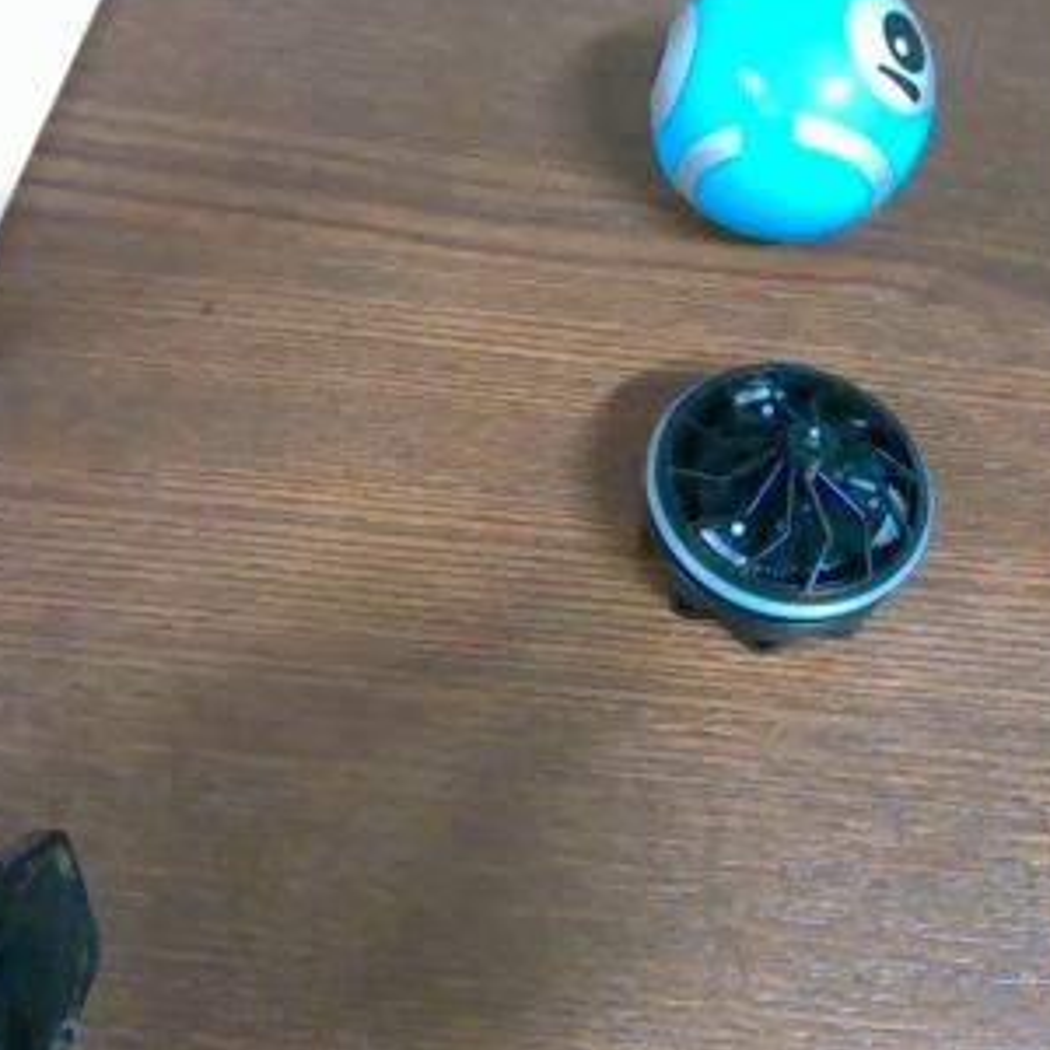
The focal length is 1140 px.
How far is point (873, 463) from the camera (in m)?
0.21
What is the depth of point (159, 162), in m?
0.26
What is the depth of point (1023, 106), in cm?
30.5
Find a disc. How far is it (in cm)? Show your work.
Location: (789, 502)
Opposite edges: (717, 377), (859, 618)
Size in pixels = sqrt((859 - 717)**2 + (618 - 377)**2) = 280 px
Real size ~ 5.3 cm
Distance = focal length * real size / size in pixels = 1140 * 5.3 / 280 = 21.6 cm
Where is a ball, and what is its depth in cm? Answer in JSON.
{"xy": [796, 92], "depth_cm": 22.3}
